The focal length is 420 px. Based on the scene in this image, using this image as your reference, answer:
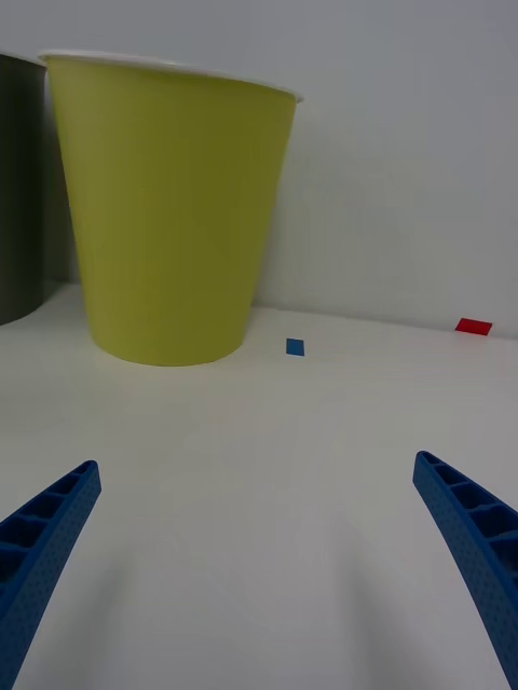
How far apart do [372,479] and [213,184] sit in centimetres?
23.7

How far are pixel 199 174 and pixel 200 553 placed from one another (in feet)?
0.81

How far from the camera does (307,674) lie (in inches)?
6.91

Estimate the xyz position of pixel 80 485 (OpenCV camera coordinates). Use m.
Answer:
(-0.059, 0.046, 0.140)

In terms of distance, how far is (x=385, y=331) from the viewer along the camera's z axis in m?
0.52

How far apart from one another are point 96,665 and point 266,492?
0.12 meters

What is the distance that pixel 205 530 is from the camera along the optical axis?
23.2cm

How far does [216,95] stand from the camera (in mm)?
274

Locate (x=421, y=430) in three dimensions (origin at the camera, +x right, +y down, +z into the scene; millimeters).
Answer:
(134, 69, 344)

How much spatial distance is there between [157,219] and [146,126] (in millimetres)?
63

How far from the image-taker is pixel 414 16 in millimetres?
404

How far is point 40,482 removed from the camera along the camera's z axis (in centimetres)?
24.7

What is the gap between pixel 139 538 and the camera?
0.22m

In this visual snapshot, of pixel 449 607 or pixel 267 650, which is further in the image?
pixel 449 607

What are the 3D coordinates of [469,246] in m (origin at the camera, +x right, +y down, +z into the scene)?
(0.257, -0.121, 0.509)

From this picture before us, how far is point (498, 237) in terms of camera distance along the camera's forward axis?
1.652ft

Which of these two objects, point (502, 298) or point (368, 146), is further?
point (502, 298)

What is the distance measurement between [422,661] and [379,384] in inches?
9.67

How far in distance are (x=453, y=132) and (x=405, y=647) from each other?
473 millimetres

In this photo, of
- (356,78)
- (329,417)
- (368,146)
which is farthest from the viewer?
(368,146)

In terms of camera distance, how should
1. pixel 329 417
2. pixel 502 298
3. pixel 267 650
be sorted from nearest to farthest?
pixel 267 650
pixel 329 417
pixel 502 298

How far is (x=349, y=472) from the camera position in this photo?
0.950 ft

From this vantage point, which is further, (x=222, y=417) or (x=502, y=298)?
(x=502, y=298)
